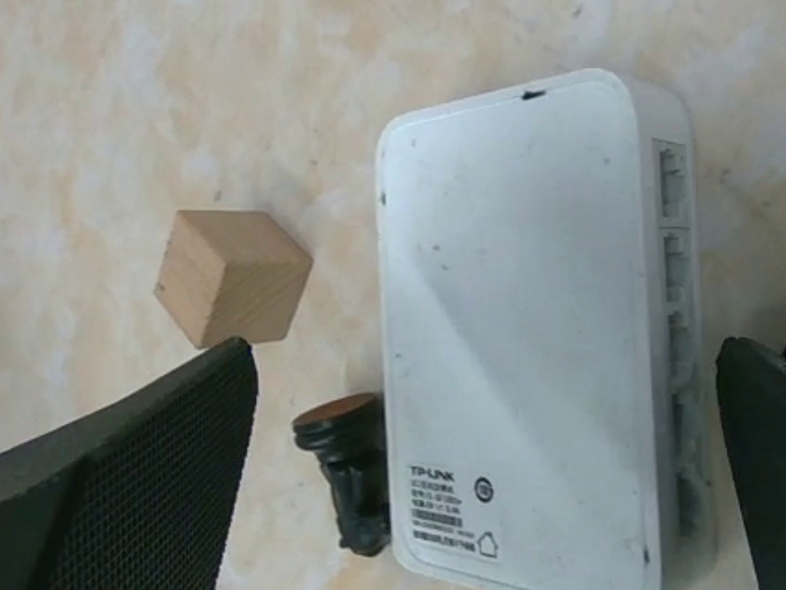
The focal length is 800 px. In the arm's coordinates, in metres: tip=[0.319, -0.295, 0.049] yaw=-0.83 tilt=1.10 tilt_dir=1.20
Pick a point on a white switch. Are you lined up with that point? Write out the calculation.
White switch: pixel (524, 330)
Spot straight below the gripper: (523, 356)
Error right in the picture ≈ 0.000 m
Error up in the picture ≈ 0.005 m
Picture right, in the arm's axes = (cos(yaw), sin(yaw)) = (cos(-0.83), sin(-0.83)) = (0.675, -0.738)
Picture up, in the arm's axes = (-sin(yaw), cos(yaw)) = (0.738, 0.675)
Move = error right × picture right + error up × picture up = 0.000 × (0.675, -0.738) + 0.005 × (0.738, 0.675) = (0.004, 0.003) m
New position = tip + move = (0.319, -0.295) + (0.004, 0.003) = (0.323, -0.292) m
Distance to move = √(0.004² + 0.003²) = 0.005 m
Lined up (within 0.02 m)? 0.005 < 0.02, so yes
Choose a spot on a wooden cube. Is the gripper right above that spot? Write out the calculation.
Wooden cube: pixel (231, 275)
Spot straight below the gripper: (523, 356)
Error right in the picture ≈ -0.096 m
Error up in the picture ≈ 0.018 m
Picture right, in the arm's axes = (cos(yaw), sin(yaw)) = (cos(-0.83), sin(-0.83)) = (0.675, -0.738)
Picture up, in the arm's axes = (-sin(yaw), cos(yaw)) = (0.738, 0.675)
Move = error right × picture right + error up × picture up = -0.096 × (0.675, -0.738) + 0.018 × (0.738, 0.675) = (-0.052, 0.083) m
New position = tip + move = (0.319, -0.295) + (-0.052, 0.083) = (0.267, -0.212) m
Distance to move = √((-0.052)² + 0.083²) = 0.098 m
Lined up (within 0.02 m)? 0.098 ≥ 0.02, so no
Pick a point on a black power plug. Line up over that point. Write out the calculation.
Black power plug: pixel (347, 469)
Spot straight below the gripper: (523, 356)
Error right in the picture ≈ -0.064 m
Error up in the picture ≈ -0.032 m
Picture right, in the arm's axes = (cos(yaw), sin(yaw)) = (cos(-0.83), sin(-0.83)) = (0.675, -0.738)
Picture up, in the arm's axes = (-sin(yaw), cos(yaw)) = (0.738, 0.675)
Move = error right × picture right + error up × picture up = -0.064 × (0.675, -0.738) + (-0.032) × (0.738, 0.675) = (-0.067, 0.026) m
New position = tip + move = (0.319, -0.295) + (-0.067, 0.026) = (0.252, -0.269) m
Distance to move = √((-0.067)² + 0.026²) = 0.072 m
Already lined up (within 0.02 m)? 0.072 ≥ 0.02, so no
